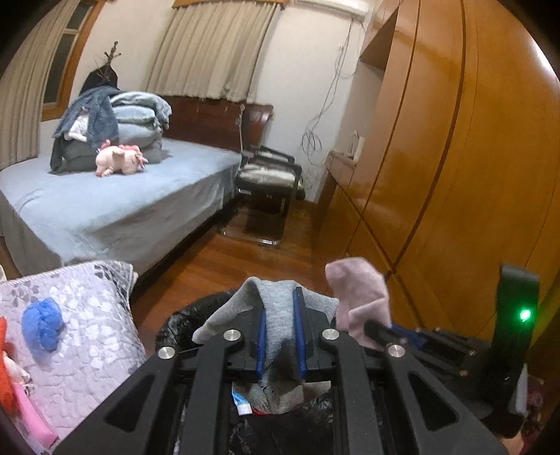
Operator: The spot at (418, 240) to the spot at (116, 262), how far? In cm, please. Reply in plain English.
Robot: About 68.2 cm, straight-line.
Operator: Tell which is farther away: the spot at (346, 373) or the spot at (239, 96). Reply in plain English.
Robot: The farther one is the spot at (239, 96).
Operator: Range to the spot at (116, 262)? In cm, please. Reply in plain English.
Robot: It's roughly 37.7 cm from the lens.
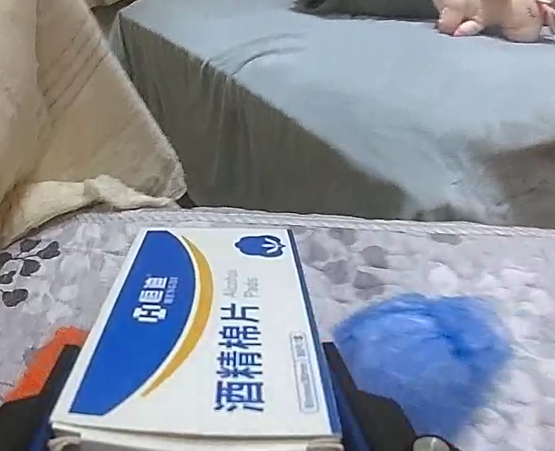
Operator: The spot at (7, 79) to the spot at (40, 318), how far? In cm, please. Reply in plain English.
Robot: About 20.1 cm, straight-line.
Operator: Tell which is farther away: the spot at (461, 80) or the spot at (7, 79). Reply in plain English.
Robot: The farther one is the spot at (461, 80).
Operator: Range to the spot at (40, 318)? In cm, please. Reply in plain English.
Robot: It's roughly 32.2 cm from the lens.
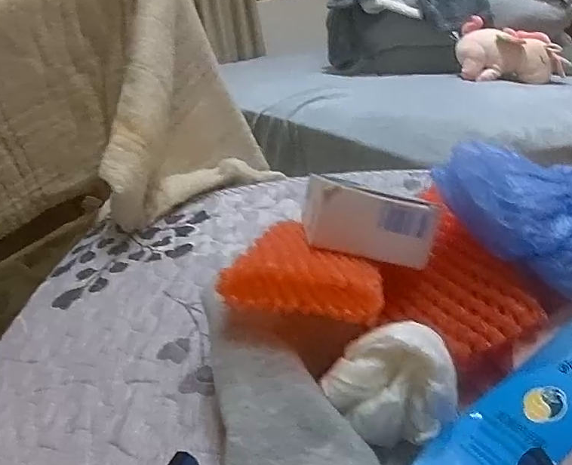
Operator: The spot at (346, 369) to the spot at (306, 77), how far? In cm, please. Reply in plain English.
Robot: About 136.6 cm, straight-line.
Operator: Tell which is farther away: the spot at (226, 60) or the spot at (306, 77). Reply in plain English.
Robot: The farther one is the spot at (226, 60).
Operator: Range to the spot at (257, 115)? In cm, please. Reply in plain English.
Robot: It's roughly 115.8 cm from the lens.
